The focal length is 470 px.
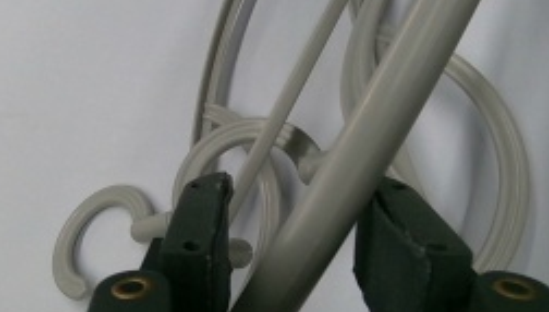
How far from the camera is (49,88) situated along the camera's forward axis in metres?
0.324

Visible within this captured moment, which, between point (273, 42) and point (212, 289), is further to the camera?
point (273, 42)

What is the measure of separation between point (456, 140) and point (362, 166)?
0.131m

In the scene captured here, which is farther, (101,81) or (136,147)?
(101,81)

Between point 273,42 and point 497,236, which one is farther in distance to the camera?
point 273,42

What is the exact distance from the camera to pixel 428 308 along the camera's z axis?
74mm

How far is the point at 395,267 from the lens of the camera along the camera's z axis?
3.29 inches

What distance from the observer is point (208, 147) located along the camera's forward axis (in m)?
0.202

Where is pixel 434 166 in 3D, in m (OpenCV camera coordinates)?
(0.065, 0.005, 0.198)

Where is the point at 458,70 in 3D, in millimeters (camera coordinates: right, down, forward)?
(75, -34, 200)

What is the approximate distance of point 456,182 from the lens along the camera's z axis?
0.632 ft

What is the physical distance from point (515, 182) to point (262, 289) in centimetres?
12.5

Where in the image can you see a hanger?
[360, 153]

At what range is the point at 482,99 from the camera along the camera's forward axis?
192 mm

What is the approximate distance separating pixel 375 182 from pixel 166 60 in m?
0.230

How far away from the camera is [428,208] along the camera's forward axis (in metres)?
0.088

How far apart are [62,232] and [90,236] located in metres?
0.018

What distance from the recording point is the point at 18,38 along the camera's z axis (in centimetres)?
36.6
